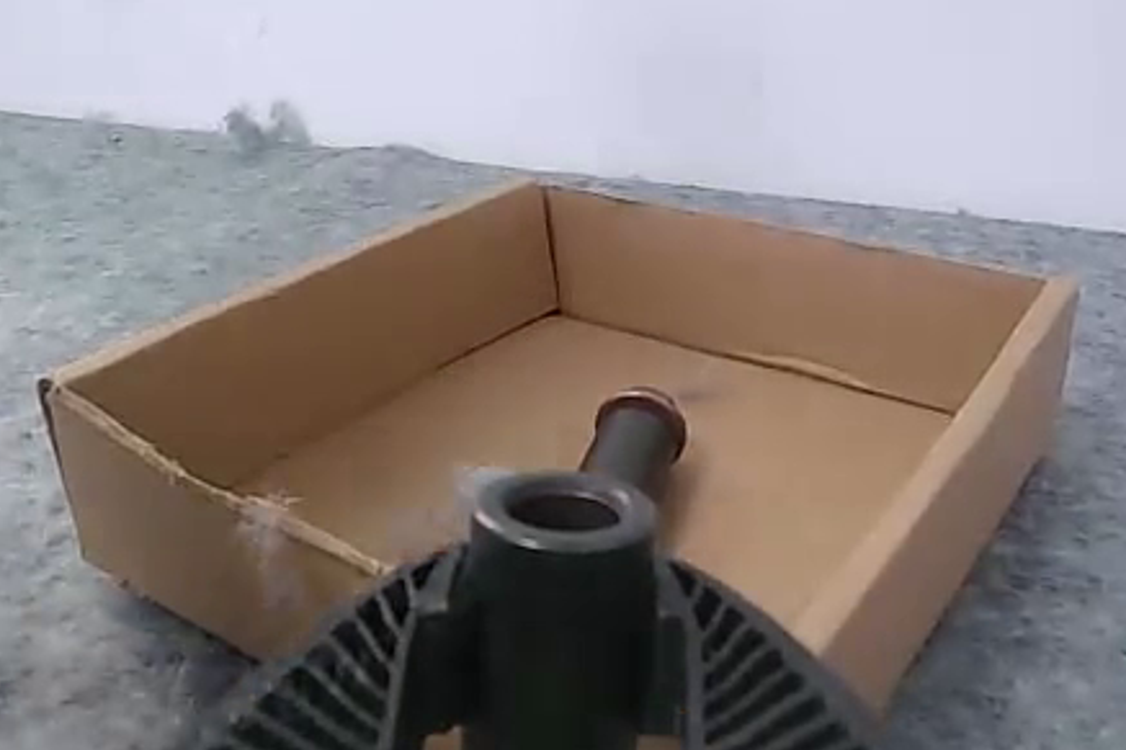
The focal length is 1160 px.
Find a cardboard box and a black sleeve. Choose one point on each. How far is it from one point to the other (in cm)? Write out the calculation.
Cardboard box: pixel (163, 472), depth ≈ 19.1 cm
Black sleeve: pixel (555, 715), depth ≈ 10.9 cm
Offset across the image ≈ 7.0 cm
Depth offset = 19.1 - 10.9 = 8.2 cm
Straight-line distance = sqrt(offset across the image^2 + depth offset^2) = sqrt(7.0^2 + 8.2^2) = 10.8 cm
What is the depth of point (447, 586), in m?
0.112
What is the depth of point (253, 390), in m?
0.253
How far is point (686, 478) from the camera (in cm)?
25.4
